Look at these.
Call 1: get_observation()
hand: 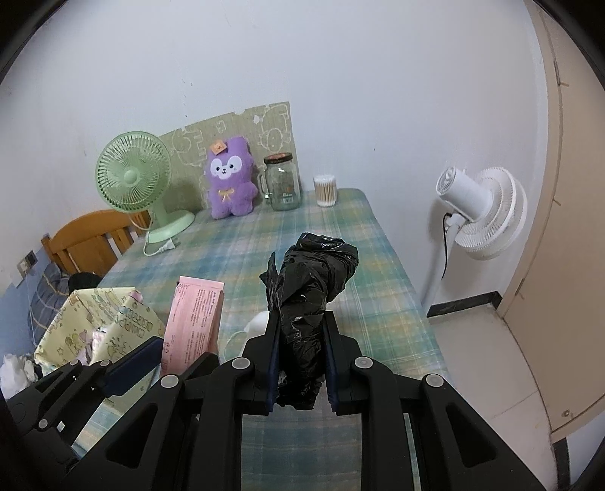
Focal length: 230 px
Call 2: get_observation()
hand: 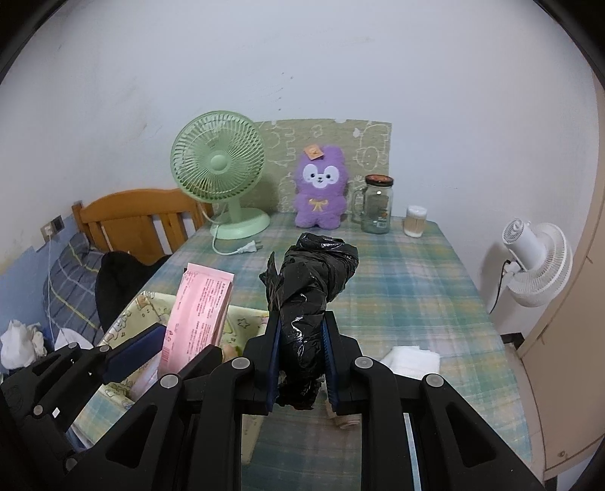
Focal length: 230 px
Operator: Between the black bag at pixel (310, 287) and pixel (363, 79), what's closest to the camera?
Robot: The black bag at pixel (310, 287)
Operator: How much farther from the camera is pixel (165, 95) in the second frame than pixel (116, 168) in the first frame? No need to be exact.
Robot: 0.12 m
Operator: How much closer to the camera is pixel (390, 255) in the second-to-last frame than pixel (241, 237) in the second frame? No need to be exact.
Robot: 0.20 m
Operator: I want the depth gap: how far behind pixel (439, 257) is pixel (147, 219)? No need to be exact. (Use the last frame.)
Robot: 0.30 m
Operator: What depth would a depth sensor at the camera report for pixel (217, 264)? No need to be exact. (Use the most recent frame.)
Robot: 0.50 m
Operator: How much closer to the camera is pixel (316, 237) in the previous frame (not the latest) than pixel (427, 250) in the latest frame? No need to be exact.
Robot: 0.35 m
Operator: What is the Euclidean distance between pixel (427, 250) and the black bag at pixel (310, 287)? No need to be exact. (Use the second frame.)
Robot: 0.49 m
